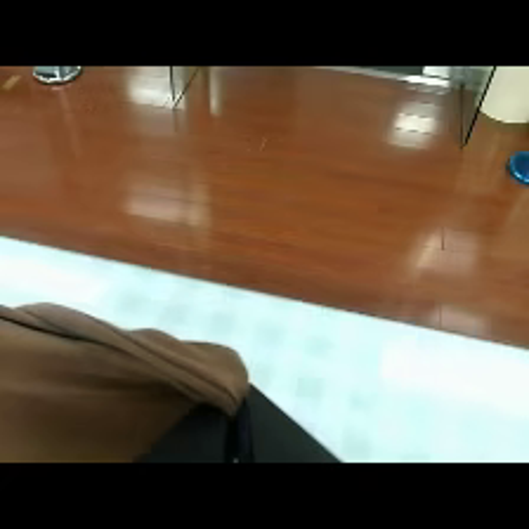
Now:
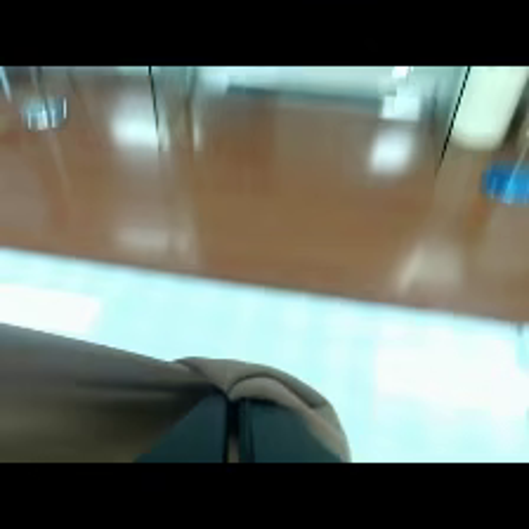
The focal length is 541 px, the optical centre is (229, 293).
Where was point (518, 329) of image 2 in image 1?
out of view
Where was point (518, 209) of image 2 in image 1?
out of view
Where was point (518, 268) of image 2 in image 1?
out of view
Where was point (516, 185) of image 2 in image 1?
out of view
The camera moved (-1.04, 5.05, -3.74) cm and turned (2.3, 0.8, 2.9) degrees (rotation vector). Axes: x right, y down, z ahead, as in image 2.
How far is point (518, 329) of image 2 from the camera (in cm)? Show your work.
Same point in image 1: out of view, so can't triangulate
Depth: about 84.7 cm
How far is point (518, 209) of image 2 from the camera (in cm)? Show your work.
Same point in image 1: out of view, so can't triangulate
Depth: about 104.0 cm
